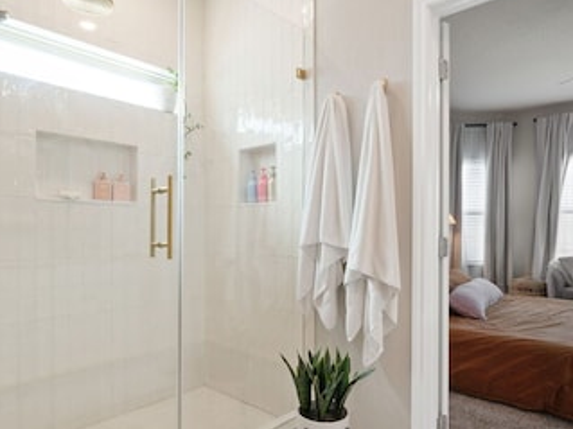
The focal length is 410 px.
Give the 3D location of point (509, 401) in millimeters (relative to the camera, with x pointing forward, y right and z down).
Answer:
(2581, 1416, 1189)

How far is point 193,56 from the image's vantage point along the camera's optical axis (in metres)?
2.60

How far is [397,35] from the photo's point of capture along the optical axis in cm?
186

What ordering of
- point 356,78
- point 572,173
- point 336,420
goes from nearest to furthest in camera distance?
1. point 336,420
2. point 356,78
3. point 572,173

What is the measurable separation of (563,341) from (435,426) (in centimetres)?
132

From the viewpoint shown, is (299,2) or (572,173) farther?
(572,173)

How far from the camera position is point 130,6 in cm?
241

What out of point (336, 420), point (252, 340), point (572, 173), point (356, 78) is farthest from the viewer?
point (572, 173)

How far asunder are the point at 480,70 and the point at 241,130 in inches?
116

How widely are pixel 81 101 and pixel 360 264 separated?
1.69m

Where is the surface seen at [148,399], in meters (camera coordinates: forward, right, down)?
(2.38, -0.81, 1.08)

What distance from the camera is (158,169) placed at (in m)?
2.41

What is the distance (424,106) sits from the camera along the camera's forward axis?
175 cm

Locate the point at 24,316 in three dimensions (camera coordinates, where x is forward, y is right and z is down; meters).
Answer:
(2.00, -1.28, 0.50)

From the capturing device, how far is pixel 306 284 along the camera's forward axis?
2066 mm

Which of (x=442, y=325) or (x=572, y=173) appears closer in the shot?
(x=442, y=325)

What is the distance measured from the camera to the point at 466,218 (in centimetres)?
593

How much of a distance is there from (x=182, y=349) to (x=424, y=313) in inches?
49.9

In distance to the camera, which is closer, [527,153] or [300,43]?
[300,43]

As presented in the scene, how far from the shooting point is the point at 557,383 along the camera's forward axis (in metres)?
2.41

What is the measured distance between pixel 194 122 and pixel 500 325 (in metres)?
2.53

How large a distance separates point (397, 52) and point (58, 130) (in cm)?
172

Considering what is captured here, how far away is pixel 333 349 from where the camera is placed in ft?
6.91
